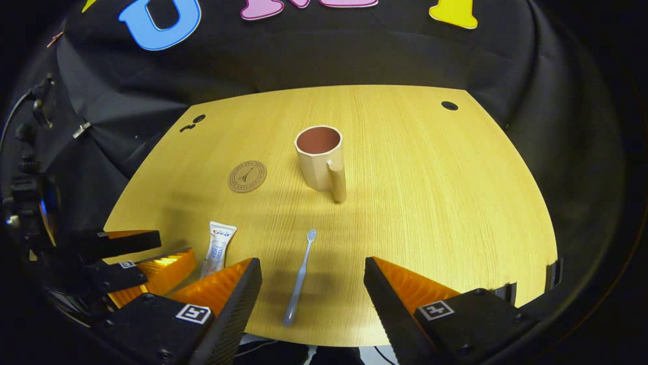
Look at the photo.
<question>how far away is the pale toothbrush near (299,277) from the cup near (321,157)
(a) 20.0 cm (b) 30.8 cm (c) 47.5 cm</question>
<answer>a</answer>
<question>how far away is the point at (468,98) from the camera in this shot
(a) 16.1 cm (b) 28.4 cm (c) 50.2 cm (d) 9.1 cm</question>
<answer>c</answer>
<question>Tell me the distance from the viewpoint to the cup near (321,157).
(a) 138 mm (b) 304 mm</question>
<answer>b</answer>
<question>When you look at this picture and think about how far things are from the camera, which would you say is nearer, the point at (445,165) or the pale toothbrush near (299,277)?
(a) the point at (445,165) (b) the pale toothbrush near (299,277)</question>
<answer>b</answer>
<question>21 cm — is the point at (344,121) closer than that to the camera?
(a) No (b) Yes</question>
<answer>a</answer>
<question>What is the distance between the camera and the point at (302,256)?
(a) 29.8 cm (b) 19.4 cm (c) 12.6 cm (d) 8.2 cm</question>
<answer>a</answer>
